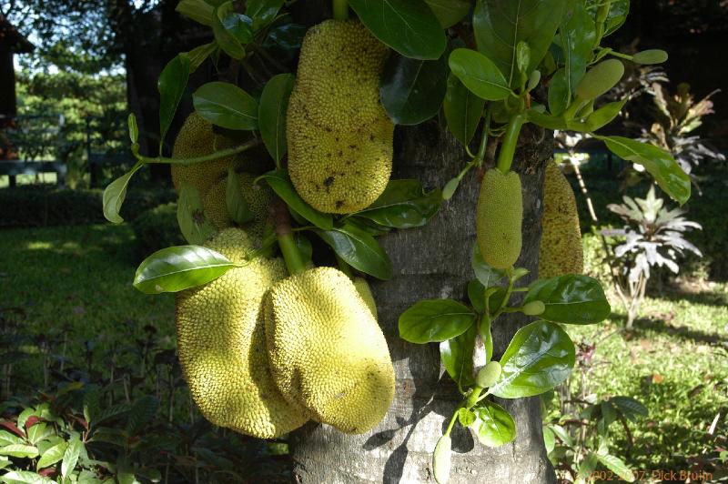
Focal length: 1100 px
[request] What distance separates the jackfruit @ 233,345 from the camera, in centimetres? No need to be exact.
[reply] Approximately 179 centimetres.
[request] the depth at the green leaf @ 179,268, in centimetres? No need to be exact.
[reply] It's roughly 178 centimetres from the lens.
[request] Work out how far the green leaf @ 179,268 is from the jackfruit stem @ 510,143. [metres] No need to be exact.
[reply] Roughly 0.56 metres in a straight line.
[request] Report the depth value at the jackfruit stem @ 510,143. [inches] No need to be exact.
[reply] Depth: 67 inches.
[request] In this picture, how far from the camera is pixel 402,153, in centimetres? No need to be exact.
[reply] Approximately 188 centimetres.
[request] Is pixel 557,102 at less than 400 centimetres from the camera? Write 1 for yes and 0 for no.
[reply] 1
